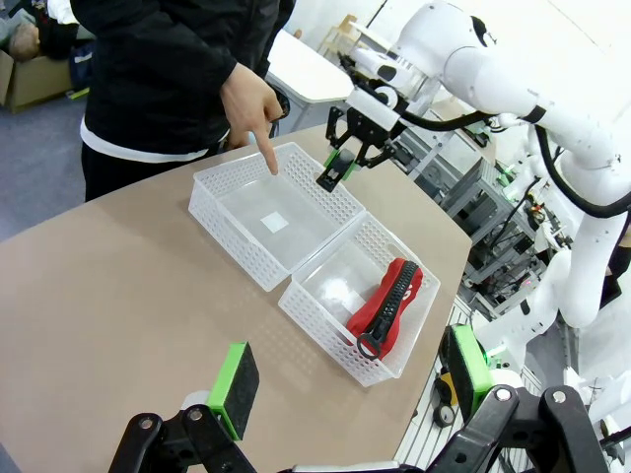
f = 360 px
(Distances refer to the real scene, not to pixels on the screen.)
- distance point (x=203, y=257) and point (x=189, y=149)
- 11.9 inches
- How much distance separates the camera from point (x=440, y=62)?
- 19.2 inches
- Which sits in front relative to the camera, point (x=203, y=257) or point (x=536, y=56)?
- point (x=203, y=257)
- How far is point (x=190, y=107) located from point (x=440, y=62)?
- 18.1 inches
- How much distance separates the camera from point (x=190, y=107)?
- 24.8 inches
